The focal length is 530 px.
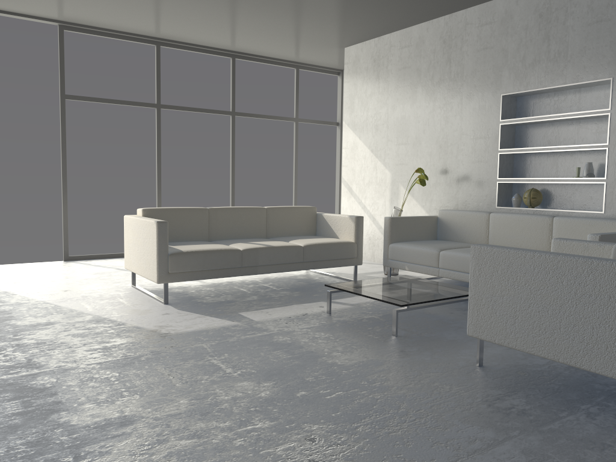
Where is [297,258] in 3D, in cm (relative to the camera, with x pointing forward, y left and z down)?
(436, 9, 23)

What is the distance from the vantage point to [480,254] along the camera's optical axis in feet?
8.03

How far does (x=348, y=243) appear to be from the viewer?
4.66 m

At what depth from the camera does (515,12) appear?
14.8ft

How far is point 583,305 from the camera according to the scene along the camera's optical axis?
6.78 ft

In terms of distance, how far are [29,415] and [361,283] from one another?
2243 mm

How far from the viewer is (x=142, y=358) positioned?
102 inches

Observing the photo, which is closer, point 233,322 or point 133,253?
point 233,322

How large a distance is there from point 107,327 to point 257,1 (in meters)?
3.20

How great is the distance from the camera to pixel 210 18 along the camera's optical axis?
5.34 meters

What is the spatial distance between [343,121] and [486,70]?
204 cm

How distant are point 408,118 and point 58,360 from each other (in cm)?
415

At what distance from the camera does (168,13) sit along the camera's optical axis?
5189 millimetres

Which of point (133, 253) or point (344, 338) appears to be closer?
point (344, 338)

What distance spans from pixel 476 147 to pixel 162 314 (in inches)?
123

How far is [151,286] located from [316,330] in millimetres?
1844

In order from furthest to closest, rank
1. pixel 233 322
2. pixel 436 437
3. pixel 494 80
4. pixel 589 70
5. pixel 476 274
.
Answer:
pixel 494 80 > pixel 589 70 > pixel 233 322 > pixel 476 274 > pixel 436 437

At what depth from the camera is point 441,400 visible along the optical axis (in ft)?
7.06

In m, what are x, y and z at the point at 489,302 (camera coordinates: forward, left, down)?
(2.42, -0.82, 0.32)

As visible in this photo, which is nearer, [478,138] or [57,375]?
[57,375]

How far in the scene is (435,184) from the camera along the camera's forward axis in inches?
208

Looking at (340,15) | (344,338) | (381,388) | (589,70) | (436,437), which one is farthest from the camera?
(340,15)

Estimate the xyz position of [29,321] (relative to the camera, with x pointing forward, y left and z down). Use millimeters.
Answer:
(3256, 1702, 553)
